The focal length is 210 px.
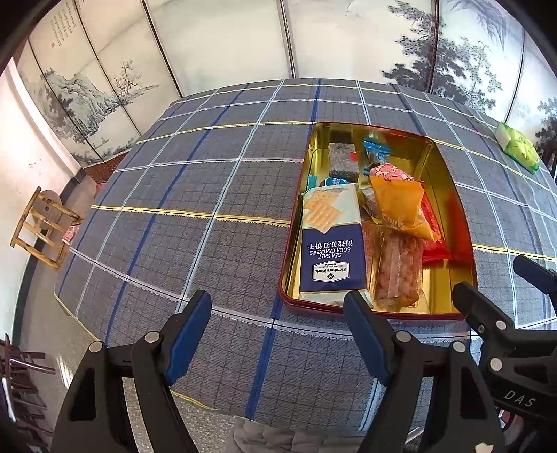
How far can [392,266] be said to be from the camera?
172mm

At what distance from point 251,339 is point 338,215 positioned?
14.0 centimetres

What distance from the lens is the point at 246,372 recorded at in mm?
166

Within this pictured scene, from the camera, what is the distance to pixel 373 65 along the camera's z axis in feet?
1.612

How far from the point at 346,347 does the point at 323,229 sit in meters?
0.110

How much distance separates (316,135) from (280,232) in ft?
0.475

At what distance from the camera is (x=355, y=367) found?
0.154m

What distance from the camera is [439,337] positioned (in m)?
0.148

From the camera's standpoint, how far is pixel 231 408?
0.483ft

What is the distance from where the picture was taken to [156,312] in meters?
0.207

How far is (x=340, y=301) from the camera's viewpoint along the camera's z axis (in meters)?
0.157

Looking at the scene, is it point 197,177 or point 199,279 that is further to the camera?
point 197,177

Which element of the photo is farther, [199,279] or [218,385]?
[199,279]

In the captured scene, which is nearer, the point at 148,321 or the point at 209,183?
the point at 148,321

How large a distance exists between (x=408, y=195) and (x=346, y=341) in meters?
0.138

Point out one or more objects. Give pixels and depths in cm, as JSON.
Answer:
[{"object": "cracker pack", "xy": [331, 251], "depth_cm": 17.5}]

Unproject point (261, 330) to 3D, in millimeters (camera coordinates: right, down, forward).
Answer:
(-14, 86, 185)

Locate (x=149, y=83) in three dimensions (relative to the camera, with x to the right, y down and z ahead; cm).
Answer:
(-59.8, -72.0, 67.6)
